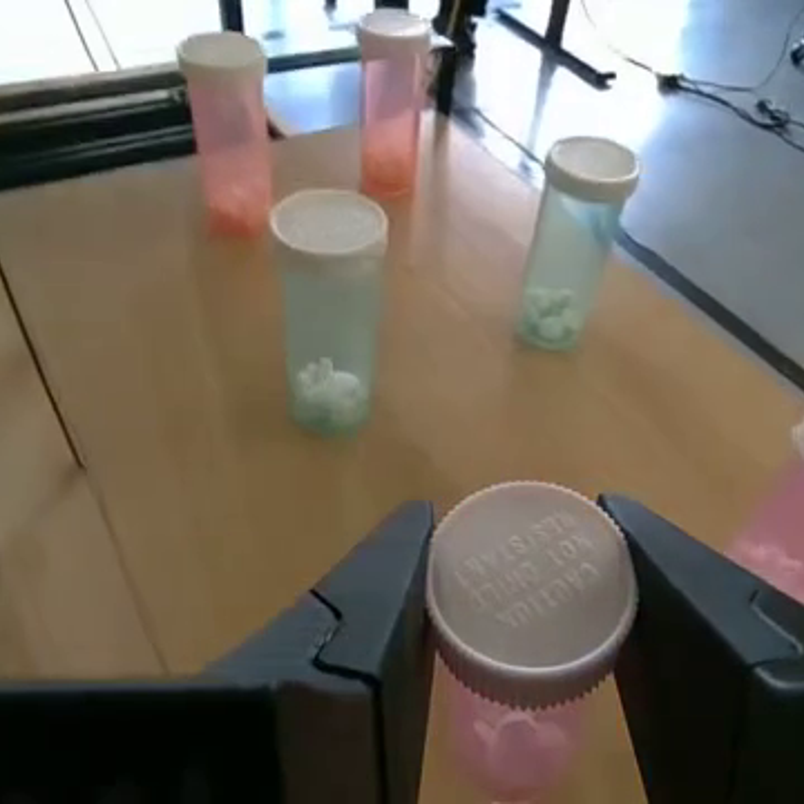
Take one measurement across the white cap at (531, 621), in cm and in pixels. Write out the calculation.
Real span ≈ 2.7 cm
Edges: (531, 483), (531, 706)
Span in the image = 706 − 483 = 223 px
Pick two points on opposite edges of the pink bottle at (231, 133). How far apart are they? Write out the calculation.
Real span ≈ 2.3 cm
Edges: (194, 136), (266, 132)
Span in the image = √((266 − 194)² + (136 − 132)²) = 72 px
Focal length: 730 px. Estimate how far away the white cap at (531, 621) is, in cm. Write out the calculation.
Depth = focal length × real span / span in the image = 730 × 2.7 / 223 = 8.8 cm
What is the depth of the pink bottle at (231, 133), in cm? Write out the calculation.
Depth = focal length × real span / span in the image = 730 × 2.3 / 72 = 23.3 cm
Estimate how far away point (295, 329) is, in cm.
17.7
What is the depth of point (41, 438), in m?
0.37
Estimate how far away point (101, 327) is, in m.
0.22
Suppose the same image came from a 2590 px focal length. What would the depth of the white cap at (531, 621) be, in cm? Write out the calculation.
Depth = focal length × real span / span in the image = 2590 × 2.7 / 223 = 31.4 cm
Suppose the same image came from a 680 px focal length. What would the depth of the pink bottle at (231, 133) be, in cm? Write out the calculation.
Depth = focal length × real span / span in the image = 680 × 2.3 / 72 = 21.7 cm
